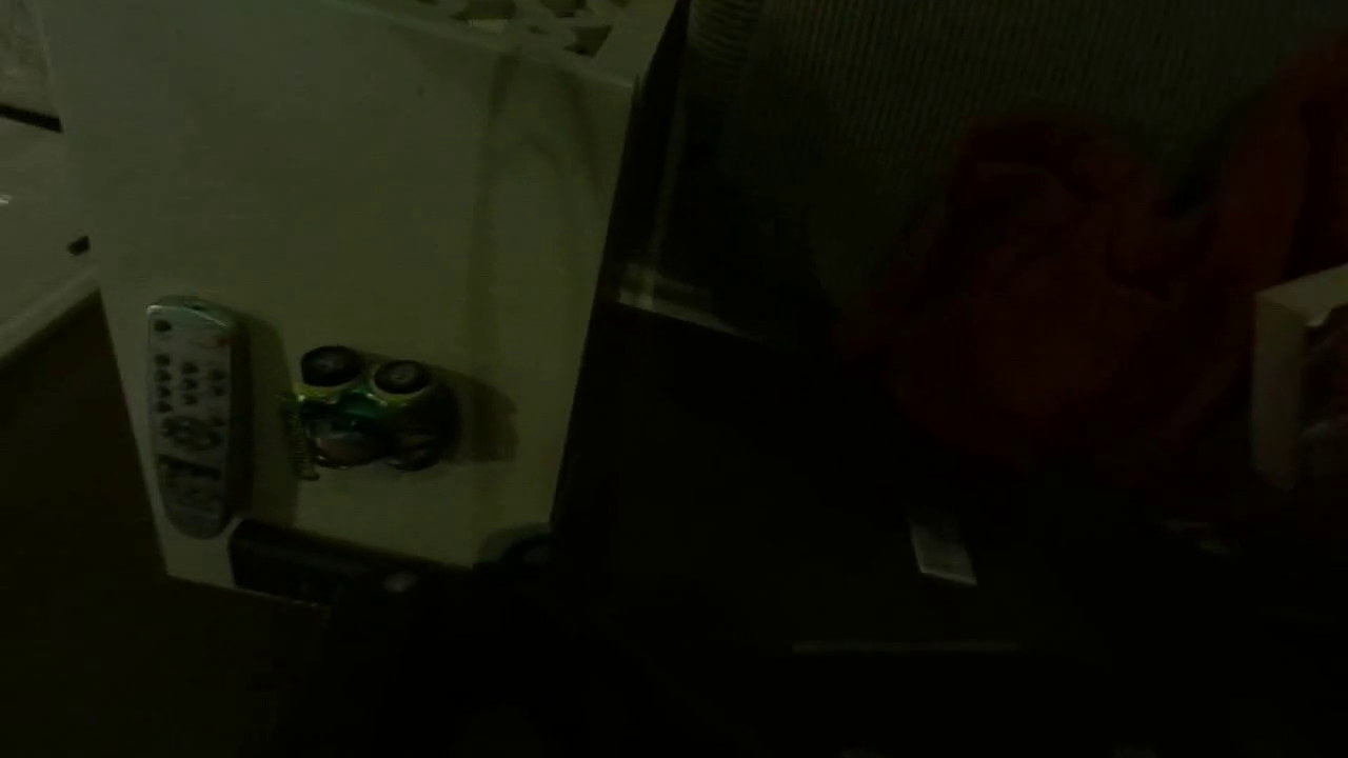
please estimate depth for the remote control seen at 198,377 Approximately 16.5 inches.
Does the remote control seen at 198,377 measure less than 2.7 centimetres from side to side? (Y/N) N.
